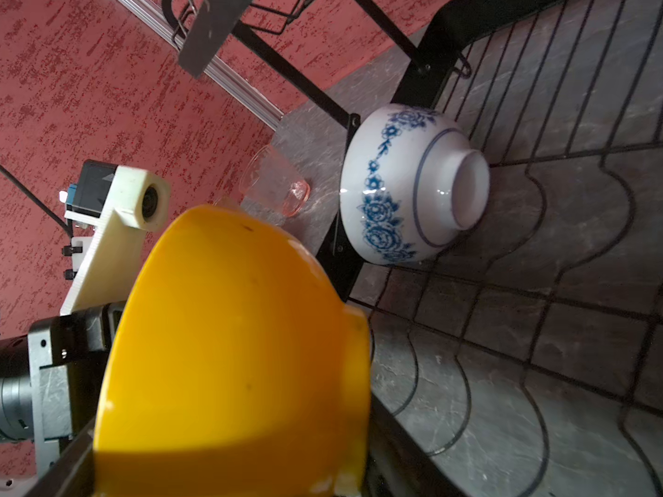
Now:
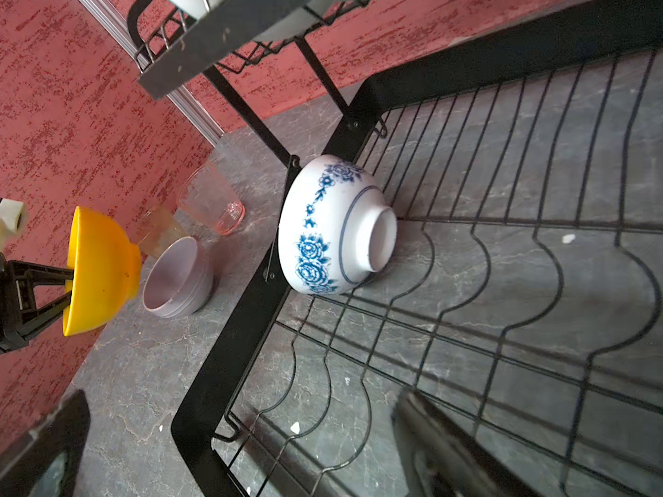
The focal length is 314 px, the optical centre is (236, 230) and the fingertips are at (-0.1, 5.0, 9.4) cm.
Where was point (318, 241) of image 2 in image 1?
[386, 200]
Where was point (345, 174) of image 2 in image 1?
[414, 120]
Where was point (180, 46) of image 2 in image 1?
[206, 6]
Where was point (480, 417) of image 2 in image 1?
[630, 398]
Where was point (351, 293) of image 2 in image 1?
[436, 259]
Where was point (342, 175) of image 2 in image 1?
[410, 121]
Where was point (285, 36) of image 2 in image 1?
out of view
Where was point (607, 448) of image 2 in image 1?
out of view
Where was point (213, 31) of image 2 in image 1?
out of view
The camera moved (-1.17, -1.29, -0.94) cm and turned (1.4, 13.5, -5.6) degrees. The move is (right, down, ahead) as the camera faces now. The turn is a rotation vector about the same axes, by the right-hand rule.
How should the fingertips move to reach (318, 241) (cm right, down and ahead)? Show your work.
In image 1: (386, 200)
Lens distortion: small, but non-square pixels can throw off triangulation
Depth ≈ 22.9 cm
Right of the camera = (x - centre x) · depth / focal length = (318 - 236) · 22.9 / 314 = 6.0 cm
Down from the camera = (y - centre y) · depth / focal length = (241 - 230) · 22.9 / 314 = 0.8 cm
Offset = (right, down, depth) - fingertips = (6.0, 0.8, 22.9) - (-0.1, 5.0, 9.4) = (6.1, -4.2, 13.5) cm
Between the fingers? no
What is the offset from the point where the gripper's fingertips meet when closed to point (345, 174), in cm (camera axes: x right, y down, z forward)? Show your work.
In image 1: (414, 120)
Lens distortion: small, but non-square pixels can throw off triangulation
Depth ≈ 23.9 cm
Right of the camera ≈ 8.3 cm
Down from the camera ≈ -4.0 cm
Offset = (right, down, depth) - fingertips = (8.3, -4.0, 23.9) - (-0.1, 5.0, 9.4) = (8.4, -9.0, 14.5) cm
Between the fingers? no
